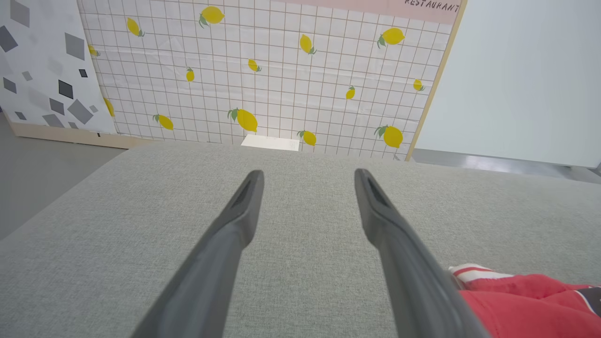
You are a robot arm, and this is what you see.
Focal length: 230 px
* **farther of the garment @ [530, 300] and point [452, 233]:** point [452, 233]
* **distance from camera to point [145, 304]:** 17.7 centimeters
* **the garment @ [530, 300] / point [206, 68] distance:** 94.6 centimeters
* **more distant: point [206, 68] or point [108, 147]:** point [108, 147]
